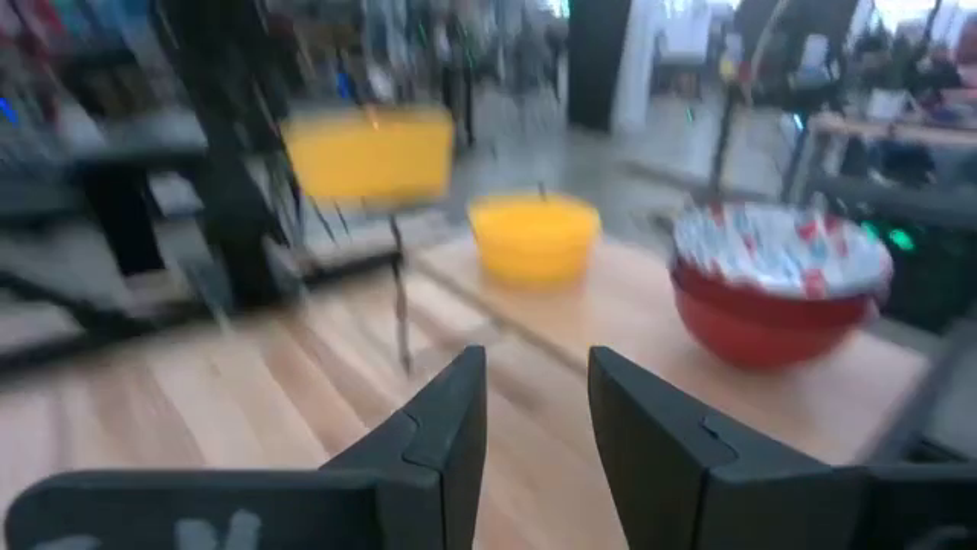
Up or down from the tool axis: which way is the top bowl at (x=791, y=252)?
down

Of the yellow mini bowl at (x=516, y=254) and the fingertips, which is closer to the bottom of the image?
the fingertips

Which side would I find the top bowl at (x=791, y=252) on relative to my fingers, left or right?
right

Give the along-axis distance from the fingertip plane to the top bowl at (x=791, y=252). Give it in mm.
234 mm

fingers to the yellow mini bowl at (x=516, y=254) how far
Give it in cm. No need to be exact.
30 cm

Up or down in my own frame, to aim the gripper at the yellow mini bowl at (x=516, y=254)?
down

